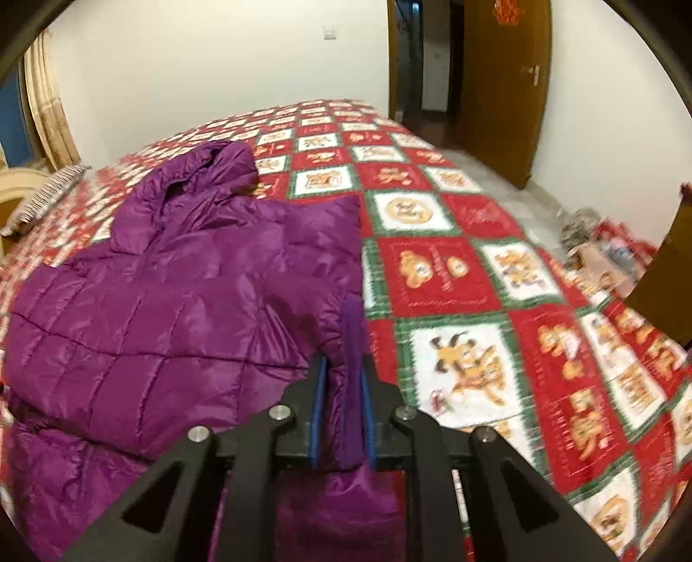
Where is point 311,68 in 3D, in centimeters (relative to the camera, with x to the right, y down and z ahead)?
(-19.2, -162.7, 137.4)

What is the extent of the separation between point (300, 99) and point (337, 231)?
196.7 centimetres

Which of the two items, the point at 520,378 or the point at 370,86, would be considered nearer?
the point at 520,378

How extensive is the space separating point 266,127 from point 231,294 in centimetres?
67.2

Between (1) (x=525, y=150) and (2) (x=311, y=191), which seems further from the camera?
(1) (x=525, y=150)

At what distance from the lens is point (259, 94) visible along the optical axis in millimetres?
1450

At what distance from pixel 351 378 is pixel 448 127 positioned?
3.68 m

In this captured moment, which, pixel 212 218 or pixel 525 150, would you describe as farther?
pixel 525 150

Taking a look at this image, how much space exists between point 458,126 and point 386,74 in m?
0.95

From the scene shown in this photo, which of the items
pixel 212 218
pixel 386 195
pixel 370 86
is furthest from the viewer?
pixel 370 86

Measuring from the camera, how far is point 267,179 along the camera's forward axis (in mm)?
360

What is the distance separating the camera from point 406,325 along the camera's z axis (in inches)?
7.19

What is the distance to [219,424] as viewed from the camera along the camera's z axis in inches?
4.43

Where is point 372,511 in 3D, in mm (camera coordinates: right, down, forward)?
(15, 96, 89)

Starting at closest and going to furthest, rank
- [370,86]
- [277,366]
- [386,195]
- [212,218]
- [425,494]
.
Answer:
1. [425,494]
2. [277,366]
3. [212,218]
4. [386,195]
5. [370,86]

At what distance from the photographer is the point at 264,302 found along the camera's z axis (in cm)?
15.3

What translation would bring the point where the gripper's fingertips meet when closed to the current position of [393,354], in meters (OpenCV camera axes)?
(0.035, 0.002, 0.039)

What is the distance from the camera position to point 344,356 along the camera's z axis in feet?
0.41

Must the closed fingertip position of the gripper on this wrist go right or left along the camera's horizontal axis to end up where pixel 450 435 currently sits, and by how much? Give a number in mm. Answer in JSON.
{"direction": "right", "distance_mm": 34}

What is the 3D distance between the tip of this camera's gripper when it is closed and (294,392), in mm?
43

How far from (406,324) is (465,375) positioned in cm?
5.6

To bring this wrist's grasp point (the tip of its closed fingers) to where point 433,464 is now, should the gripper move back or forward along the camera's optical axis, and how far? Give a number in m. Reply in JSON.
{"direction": "back", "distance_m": 0.075}

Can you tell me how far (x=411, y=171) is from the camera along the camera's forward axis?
349 mm

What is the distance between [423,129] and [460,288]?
3.28 m

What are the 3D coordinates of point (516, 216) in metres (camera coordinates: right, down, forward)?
(1.112, -0.489, 1.328)

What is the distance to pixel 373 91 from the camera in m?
1.59

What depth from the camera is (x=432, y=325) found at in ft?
0.59
